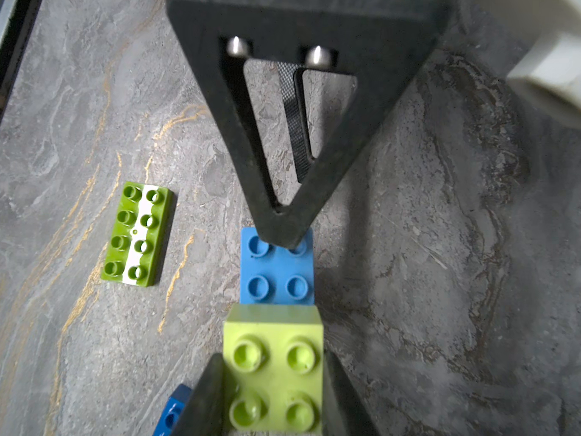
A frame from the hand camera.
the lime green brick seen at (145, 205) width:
3.4 centimetres.
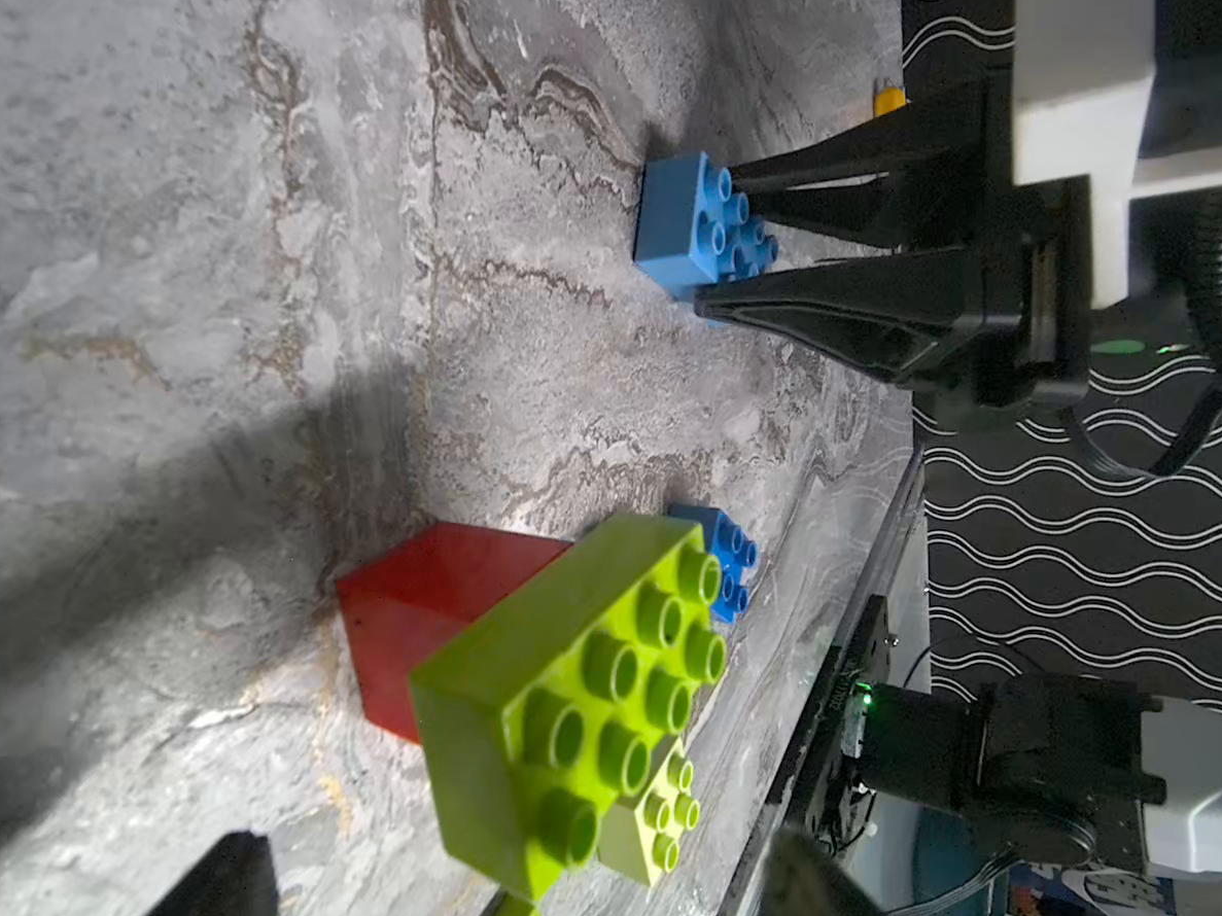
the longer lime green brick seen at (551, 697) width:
3.7 centimetres.
